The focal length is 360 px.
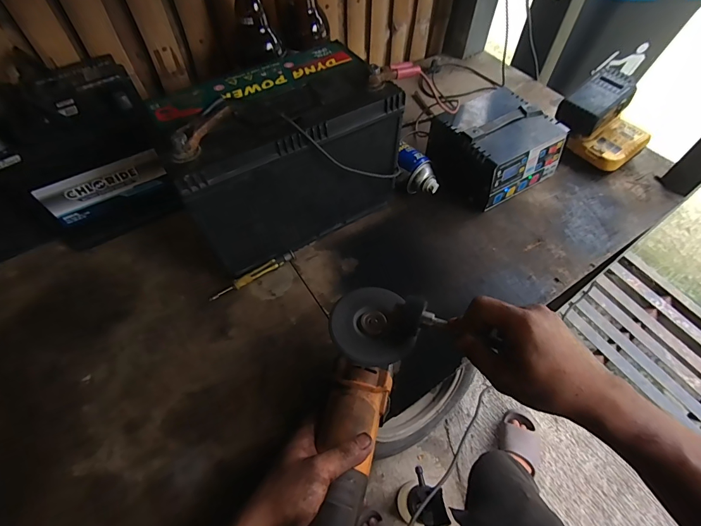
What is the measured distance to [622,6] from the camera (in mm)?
1123

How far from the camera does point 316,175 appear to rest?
46.9cm

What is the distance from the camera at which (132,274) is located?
1.782 ft

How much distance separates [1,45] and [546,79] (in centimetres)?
108.0

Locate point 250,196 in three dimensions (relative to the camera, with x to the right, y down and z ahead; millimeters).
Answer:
(-124, -82, 442)

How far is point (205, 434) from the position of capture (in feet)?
1.379

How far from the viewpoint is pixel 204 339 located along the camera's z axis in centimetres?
48.4

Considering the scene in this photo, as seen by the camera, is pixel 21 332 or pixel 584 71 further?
pixel 584 71

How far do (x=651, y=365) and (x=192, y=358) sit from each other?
1.527 metres

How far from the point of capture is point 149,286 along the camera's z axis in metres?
0.533

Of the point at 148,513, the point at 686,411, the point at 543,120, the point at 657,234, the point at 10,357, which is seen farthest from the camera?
the point at 657,234

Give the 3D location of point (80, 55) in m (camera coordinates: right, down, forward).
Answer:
(-0.415, -0.318, 0.548)

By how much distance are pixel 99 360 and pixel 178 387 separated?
0.398ft

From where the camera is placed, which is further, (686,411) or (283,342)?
(686,411)

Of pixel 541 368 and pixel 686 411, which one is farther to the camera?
pixel 686 411

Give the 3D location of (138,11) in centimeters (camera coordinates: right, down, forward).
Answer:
(-32.5, -38.6, 54.7)

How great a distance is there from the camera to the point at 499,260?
550 millimetres

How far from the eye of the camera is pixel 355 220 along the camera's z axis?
601 millimetres

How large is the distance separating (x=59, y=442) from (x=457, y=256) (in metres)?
0.566

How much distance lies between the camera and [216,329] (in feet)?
1.617

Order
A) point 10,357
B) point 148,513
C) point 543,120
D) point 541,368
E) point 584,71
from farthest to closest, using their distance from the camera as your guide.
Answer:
point 584,71 → point 543,120 → point 10,357 → point 148,513 → point 541,368

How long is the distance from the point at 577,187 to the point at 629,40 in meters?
1.011

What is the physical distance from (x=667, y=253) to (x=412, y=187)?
147.0 centimetres
